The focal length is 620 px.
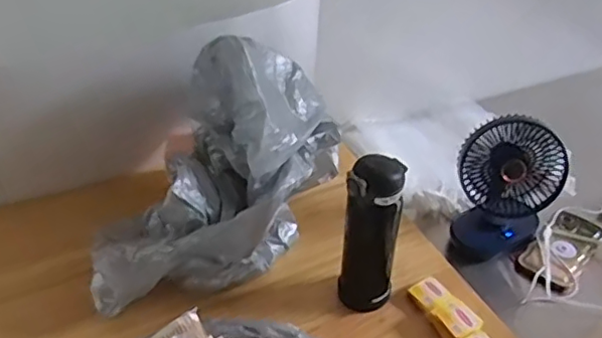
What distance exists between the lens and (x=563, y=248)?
3.087 ft

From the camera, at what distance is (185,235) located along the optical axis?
731mm

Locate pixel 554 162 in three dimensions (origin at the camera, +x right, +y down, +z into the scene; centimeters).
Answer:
(37.1, -1.0, 90.3)

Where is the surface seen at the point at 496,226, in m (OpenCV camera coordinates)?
(0.295, 0.087, 0.926)

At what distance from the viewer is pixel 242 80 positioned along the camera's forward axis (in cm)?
76.8

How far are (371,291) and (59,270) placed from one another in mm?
412

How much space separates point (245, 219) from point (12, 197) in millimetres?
444

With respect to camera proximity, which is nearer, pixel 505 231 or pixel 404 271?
pixel 404 271

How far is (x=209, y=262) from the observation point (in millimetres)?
732

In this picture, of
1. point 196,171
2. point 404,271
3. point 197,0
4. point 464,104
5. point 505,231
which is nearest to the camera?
point 196,171

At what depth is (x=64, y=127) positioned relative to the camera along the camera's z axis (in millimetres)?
967

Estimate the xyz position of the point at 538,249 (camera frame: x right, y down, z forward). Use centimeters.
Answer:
(35.9, 12.3, 93.1)

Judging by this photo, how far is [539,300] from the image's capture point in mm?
870

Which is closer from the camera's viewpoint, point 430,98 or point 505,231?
point 505,231

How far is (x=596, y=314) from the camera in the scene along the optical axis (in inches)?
32.79

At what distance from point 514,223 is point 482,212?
6.4 cm

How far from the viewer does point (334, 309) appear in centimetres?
78.6

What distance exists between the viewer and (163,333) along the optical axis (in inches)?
25.62

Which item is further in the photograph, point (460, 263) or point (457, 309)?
point (460, 263)

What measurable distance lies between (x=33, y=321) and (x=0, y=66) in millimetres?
390

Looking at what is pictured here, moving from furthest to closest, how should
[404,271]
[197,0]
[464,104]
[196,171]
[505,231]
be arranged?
[464,104], [197,0], [505,231], [404,271], [196,171]

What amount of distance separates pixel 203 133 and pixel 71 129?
23.6 cm

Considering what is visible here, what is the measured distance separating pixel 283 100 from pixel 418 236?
28.7 centimetres
